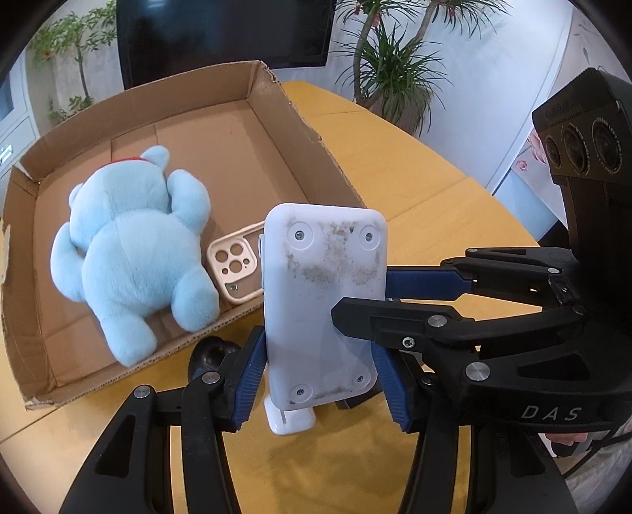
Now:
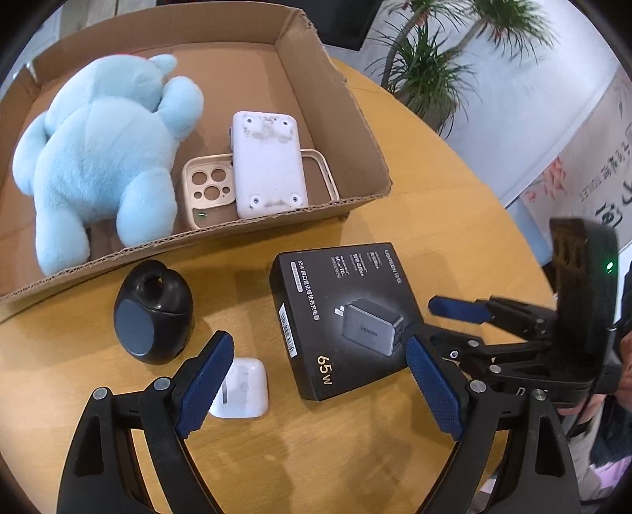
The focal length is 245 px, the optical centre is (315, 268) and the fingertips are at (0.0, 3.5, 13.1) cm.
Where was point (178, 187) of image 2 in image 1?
[210, 272]
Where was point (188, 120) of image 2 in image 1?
[202, 217]
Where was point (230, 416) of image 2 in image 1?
[289, 432]
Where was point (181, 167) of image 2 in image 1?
[206, 252]
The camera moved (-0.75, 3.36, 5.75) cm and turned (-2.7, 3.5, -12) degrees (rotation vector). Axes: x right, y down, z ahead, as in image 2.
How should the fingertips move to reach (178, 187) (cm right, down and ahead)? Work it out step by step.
Same point in image 1: (210, 272)
Lens distortion: too large to triangulate
Depth by eye ≈ 18.6 cm
Right of the camera ≈ -12.2 cm
Down from the camera ≈ -7.3 cm
From the fingertips = (right, down, depth) − fingertips = (-12.2, -7.3, 18.6) − (0.0, 3.5, 13.1) = (-12.2, -10.8, 5.5) cm
If I closed now, would that point be between the fingertips? no
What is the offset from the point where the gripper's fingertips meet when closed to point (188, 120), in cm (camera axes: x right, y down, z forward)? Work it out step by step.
Same point in image 1: (202, 217)
Lens distortion: too large to triangulate
Depth by eye ≈ 14.9 cm
Right of the camera ≈ -10.1 cm
Down from the camera ≈ -11.7 cm
From the fingertips = (right, down, depth) − fingertips = (-10.1, -11.7, 14.9) − (0.0, 3.5, 13.1) = (-10.1, -15.2, 1.8) cm
If I closed now, would that point be between the fingertips? no
